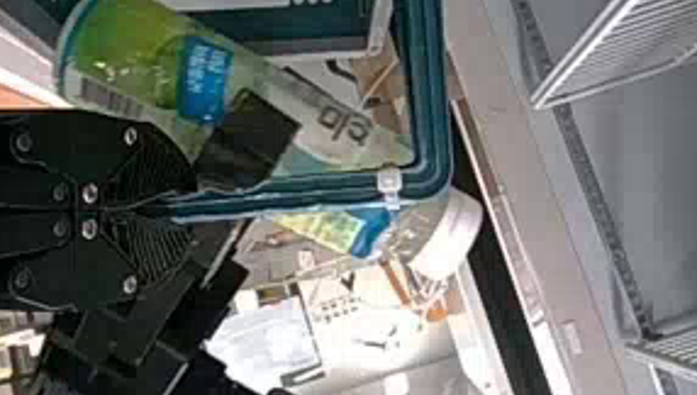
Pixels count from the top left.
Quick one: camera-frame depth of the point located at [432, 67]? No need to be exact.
205 mm

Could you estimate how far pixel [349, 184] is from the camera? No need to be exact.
204 mm

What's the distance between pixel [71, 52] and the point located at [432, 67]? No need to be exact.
140 mm

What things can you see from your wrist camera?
A black gripper, a green-tinted bottle with a blue label, a dark teal-rimmed container, and white wire shelves.

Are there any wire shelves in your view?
Yes, on the right.

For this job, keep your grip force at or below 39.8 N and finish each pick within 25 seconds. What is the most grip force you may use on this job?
39.8 N

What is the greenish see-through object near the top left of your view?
A bottle

